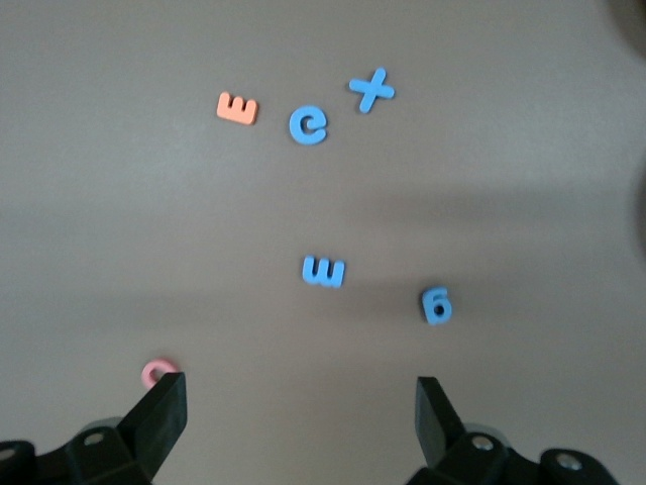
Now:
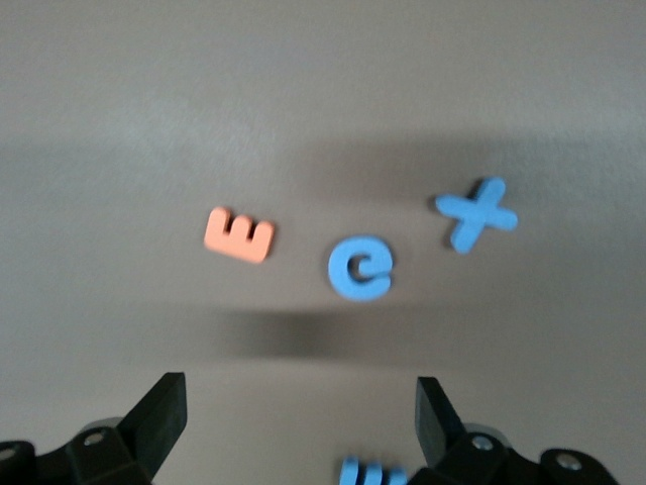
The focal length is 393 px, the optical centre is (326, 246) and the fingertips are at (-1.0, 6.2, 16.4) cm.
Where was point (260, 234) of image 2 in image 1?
[249, 107]
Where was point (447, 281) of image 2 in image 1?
[359, 132]
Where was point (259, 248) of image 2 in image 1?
[249, 115]
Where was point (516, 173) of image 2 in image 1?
[391, 64]
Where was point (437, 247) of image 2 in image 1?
[351, 111]
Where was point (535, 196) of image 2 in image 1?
[404, 78]
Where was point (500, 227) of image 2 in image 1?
[384, 96]
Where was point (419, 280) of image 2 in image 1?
[342, 132]
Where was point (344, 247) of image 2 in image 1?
[298, 112]
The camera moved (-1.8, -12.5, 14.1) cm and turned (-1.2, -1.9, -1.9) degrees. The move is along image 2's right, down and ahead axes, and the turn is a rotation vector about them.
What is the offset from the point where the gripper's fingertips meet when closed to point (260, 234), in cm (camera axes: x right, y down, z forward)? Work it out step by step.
Match in image 1: (249, 107)
Lens distortion: small
Without the rotation = (249, 107) rotated by (1.2, 1.9, 1.9) degrees = (267, 96)
Parallax in y = 96 − 234 = -138 px
Pixels from centre = 96 − 246 = -150 px
Depth = (focal length × move down − pixels from centre × move ahead) / parallax = (393 × (-12.5) − (-150) × 14.1) / (-138) = (-4912.5 − (-2115)) / (-138) = -2797.5 / (-138) = 20.3 cm
Right of the camera = (x − centre x) × depth / focal length = (260 − 326) × 20.3 / 393 = -3.4 cm
Down from the camera = (y − centre y) × depth / focal length = (234 − 246) × 20.3 / 393 = -0.6 cm
Offset = (right, down, depth) − fingertips = (-3.4, -0.6, 20.3) − (-1.0, 6.2, 16.4) = (-2.4, -6.8, 3.9) cm
Between the fingers? no
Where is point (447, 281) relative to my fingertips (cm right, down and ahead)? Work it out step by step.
Match in image 1: (359, 132)
Lens distortion: small
Without the rotation = (359, 132) rotated by (1.2, 1.9, 1.9) degrees = (376, 124)
Parallax in y = 124 − 281 = -157 px
Pixels from centre = 124 − 246 = -122 px
Depth = (focal length × move down − pixels from centre × move ahead) / parallax = (393 × (-12.5) − (-122) × 14.1) / (-157) = (-4912.5 − (-1720.2)) / (-157) = -3192.3 / (-157) = 20.3 cm
Right of the camera = (x − centre x) × depth / focal length = (447 − 326) × 20.3 / 393 = 6.3 cm
Down from the camera = (y − centre y) × depth / focal length = (281 − 246) × 20.3 / 393 = 1.8 cm
Offset = (right, down, depth) − fingertips = (6.3, 1.8, 20.3) − (-1.0, 6.2, 16.4) = (7.3, -4.4, 3.9) cm
Between the fingers? no
